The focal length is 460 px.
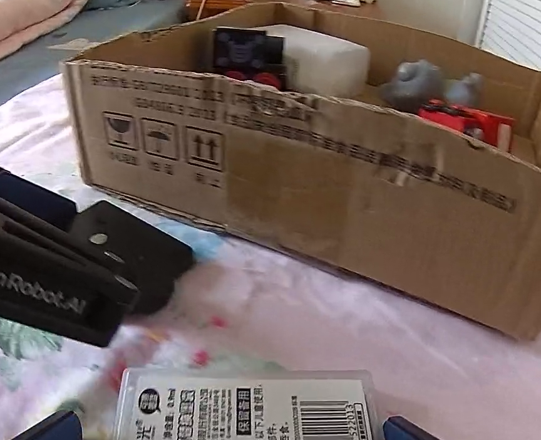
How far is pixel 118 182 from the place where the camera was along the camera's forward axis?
0.773ft

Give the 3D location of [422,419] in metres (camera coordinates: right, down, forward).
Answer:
(0.056, 0.069, 0.150)

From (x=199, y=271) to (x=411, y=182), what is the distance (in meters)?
0.098

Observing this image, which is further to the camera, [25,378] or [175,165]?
[175,165]

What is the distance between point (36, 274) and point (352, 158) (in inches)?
4.64

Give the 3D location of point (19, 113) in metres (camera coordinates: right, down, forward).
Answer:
(-0.204, -0.097, 0.342)

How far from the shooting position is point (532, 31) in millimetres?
863

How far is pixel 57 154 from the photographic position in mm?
286

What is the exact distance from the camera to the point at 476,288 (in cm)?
17.3

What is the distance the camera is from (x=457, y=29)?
4.407 ft

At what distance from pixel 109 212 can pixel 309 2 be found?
3.529 ft

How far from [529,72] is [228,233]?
0.282 m

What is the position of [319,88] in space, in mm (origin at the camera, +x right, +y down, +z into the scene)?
(35, -93, 321)

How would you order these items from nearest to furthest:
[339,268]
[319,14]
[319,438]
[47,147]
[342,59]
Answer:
1. [319,438]
2. [339,268]
3. [47,147]
4. [342,59]
5. [319,14]

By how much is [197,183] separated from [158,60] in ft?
0.366

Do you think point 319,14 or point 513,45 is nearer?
point 319,14

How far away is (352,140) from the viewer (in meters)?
0.168

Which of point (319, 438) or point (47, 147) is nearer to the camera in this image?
point (319, 438)

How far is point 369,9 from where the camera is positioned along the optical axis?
1141 mm

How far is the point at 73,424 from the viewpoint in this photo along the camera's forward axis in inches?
4.45

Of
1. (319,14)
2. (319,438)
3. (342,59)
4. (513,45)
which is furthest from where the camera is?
(513,45)

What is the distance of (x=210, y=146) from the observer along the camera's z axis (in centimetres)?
19.9

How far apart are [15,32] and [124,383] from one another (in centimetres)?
94.2
